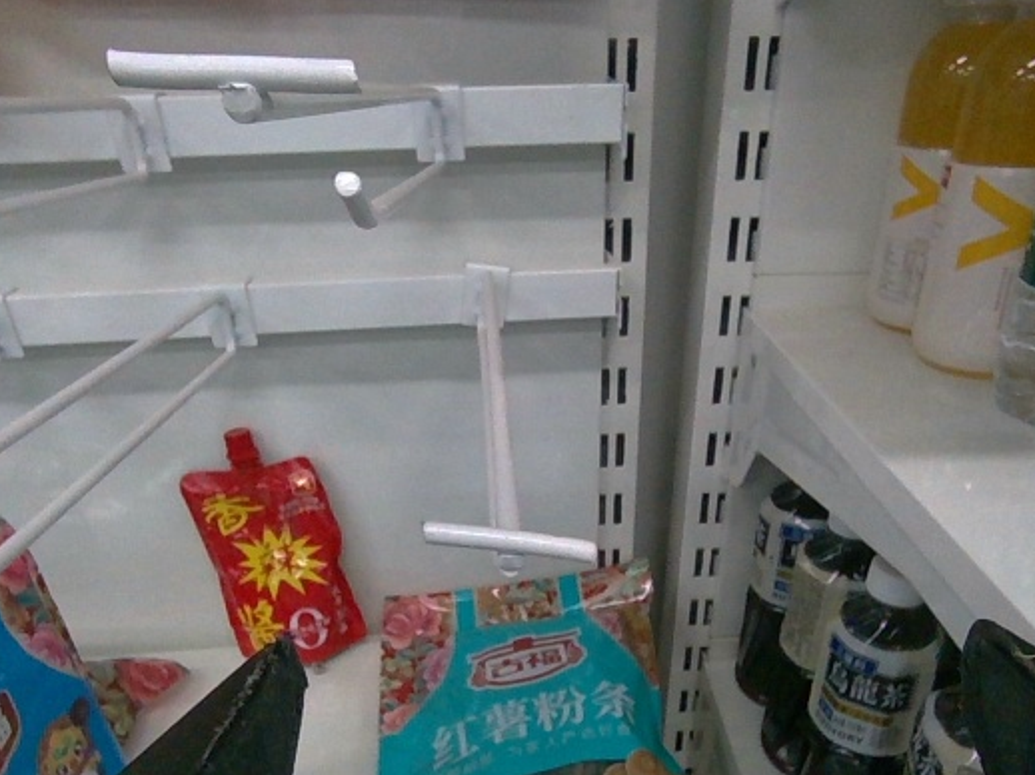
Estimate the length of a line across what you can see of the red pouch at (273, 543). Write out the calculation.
True span ~ 17.5 cm
Edge pixels: (232, 430), (316, 661)
Span in pixels = sqrt((316 - 232)**2 + (661 - 430)**2) = 246 px
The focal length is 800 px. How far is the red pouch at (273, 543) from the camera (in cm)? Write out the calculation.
Depth = focal length * true span / span in pixels = 800 * 17.5 / 246 = 56.9 cm
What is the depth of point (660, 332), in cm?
55.4
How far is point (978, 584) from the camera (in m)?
0.273
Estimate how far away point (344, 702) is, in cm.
55.0
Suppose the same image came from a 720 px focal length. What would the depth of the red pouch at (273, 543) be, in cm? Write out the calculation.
Depth = focal length * true span / span in pixels = 720 * 17.5 / 246 = 51.2 cm
